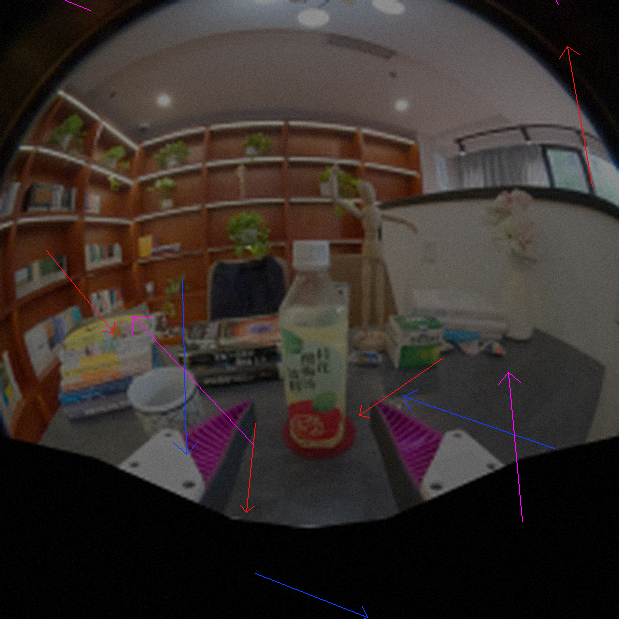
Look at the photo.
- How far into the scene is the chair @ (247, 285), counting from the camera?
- 982 mm
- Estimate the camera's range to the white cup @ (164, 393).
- 223 mm
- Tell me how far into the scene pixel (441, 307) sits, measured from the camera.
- 469 mm
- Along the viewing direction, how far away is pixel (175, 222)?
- 2073 mm
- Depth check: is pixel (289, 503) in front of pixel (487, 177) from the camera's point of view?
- yes
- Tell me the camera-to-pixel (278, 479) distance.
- 193 mm
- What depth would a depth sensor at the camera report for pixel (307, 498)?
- 169 mm
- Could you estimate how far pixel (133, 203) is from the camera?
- 1779 mm
